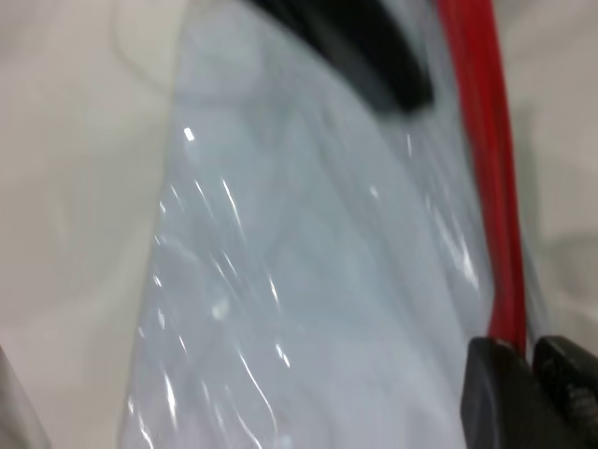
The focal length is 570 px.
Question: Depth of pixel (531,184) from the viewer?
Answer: 0.215 m

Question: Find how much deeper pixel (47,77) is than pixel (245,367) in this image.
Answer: 0.058 m

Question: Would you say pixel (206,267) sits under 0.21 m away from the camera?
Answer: no

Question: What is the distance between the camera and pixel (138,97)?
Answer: 0.289 m

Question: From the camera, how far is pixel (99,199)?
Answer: 0.295 m

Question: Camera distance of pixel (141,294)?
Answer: 0.282 m

